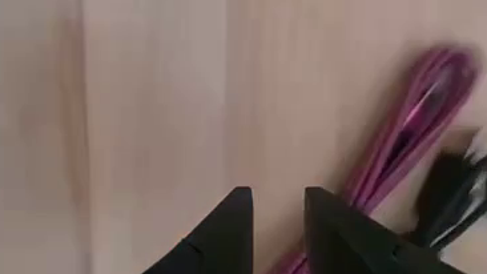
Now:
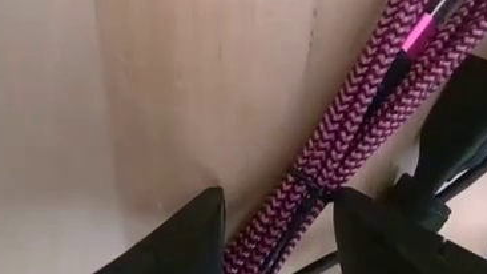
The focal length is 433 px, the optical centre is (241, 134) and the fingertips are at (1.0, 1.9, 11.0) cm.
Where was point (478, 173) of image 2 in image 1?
[459, 231]
